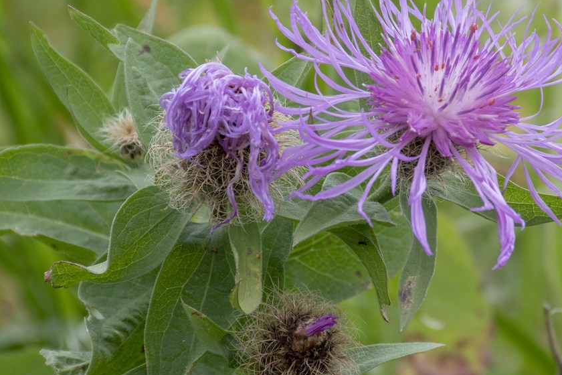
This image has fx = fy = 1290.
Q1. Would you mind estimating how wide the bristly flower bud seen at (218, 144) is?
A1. about 1.8 centimeters

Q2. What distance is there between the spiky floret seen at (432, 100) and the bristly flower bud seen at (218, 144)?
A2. about 2.9 centimeters

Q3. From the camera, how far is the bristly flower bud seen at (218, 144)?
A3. about 16.5 centimeters

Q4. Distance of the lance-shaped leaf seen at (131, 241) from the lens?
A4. about 16.4 centimeters

